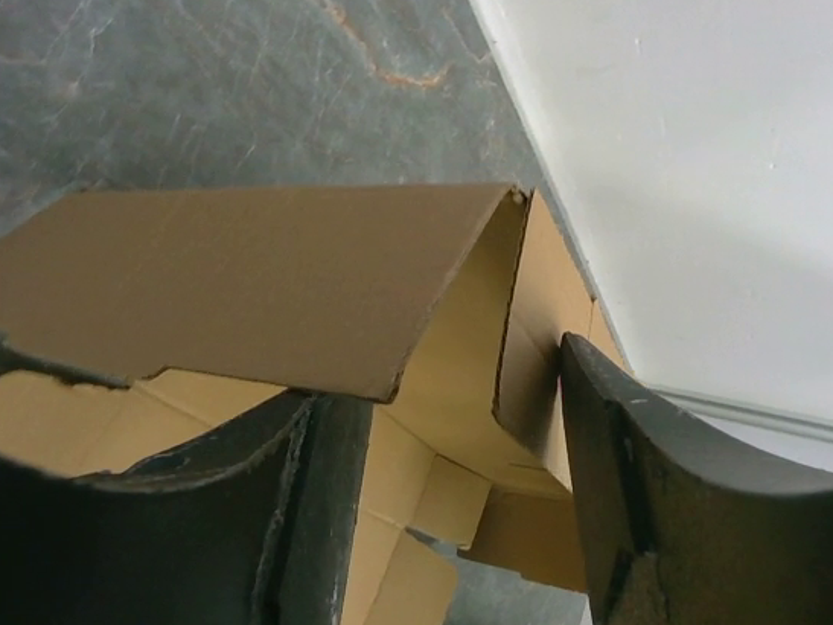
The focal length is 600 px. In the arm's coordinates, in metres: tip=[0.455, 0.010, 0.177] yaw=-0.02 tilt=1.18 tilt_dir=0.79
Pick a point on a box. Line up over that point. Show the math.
Box: pixel (425, 302)
Spot straight below the gripper: (464, 352)
Gap right in the picture ≈ -0.031 m
Gap up in the picture ≈ 0.018 m
Picture right, in the arm's axes = (cos(yaw), sin(yaw)) = (cos(-0.02), sin(-0.02)) = (1.000, -0.020)
Picture up, in the arm's axes = (-sin(yaw), cos(yaw)) = (0.020, 1.000)
Move = gap right × picture right + gap up × picture up = -0.031 × (1.000, -0.020) + 0.018 × (0.020, 1.000) = (-0.031, 0.019) m
Goal = tip + move = (0.455, 0.010) + (-0.031, 0.019) = (0.424, 0.029) m
Length of the move = √((-0.031)² + 0.019²) = 0.036 m
Lined up before the move (within 0.02 m)? 0.036 ≥ 0.02, so no
